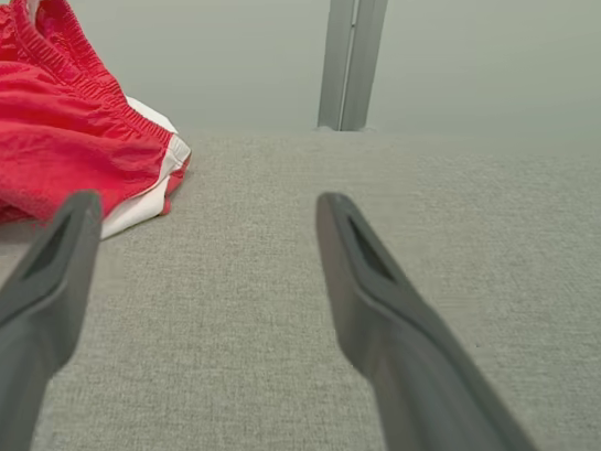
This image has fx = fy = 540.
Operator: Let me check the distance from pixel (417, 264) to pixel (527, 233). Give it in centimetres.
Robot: 8.6 centimetres
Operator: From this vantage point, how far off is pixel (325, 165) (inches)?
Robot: 16.7 inches
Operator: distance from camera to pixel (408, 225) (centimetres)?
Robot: 36.2 centimetres
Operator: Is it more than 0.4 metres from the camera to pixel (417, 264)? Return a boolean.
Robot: False
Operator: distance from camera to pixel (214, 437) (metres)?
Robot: 0.227 metres
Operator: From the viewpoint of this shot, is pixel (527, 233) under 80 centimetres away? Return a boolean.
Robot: True
